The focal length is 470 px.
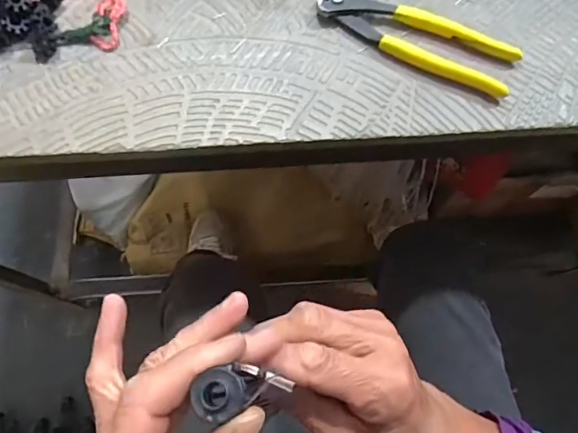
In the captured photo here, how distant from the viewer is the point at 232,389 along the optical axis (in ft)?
0.549

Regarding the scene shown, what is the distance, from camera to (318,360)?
208 millimetres

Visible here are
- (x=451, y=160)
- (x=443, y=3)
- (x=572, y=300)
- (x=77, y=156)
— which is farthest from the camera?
(x=572, y=300)

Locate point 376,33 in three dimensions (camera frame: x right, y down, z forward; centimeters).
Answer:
(7.2, -15.0, 37.8)

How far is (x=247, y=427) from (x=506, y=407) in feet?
1.306

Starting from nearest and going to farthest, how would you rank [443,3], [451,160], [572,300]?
1. [443,3]
2. [451,160]
3. [572,300]

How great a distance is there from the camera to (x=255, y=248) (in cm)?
111.3

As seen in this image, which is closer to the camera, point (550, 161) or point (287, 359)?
point (287, 359)

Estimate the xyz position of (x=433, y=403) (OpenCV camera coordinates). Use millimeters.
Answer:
(80, 103, 259)

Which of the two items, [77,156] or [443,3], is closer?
[77,156]

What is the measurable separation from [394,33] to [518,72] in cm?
10.6

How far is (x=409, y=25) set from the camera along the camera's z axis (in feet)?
1.266

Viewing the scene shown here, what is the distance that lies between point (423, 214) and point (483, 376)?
706mm

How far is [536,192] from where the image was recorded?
1.041 meters

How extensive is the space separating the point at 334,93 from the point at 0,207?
1.096 meters

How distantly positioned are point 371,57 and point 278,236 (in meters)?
0.761

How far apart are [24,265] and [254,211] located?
0.546 m

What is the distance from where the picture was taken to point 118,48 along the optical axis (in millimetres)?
377

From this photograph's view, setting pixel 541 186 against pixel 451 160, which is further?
pixel 541 186

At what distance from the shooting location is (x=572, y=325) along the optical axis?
1549 mm

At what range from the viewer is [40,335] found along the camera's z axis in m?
1.115

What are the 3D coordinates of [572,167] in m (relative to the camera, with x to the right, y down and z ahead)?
(0.621, -0.108, 1.007)

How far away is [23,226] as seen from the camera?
1.151m
